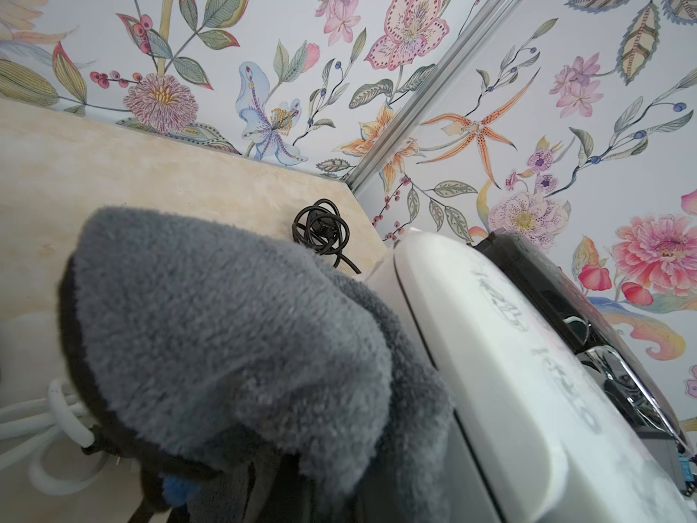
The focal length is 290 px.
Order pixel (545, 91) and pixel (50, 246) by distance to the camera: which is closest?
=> pixel (50, 246)
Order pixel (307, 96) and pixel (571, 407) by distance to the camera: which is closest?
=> pixel (571, 407)
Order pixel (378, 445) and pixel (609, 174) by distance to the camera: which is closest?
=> pixel (378, 445)
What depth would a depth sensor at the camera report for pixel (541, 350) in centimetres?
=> 10.2
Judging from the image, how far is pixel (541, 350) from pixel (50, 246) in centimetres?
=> 34.3
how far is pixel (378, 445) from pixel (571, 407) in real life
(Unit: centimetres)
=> 6.0
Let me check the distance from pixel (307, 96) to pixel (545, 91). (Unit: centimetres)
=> 42.9
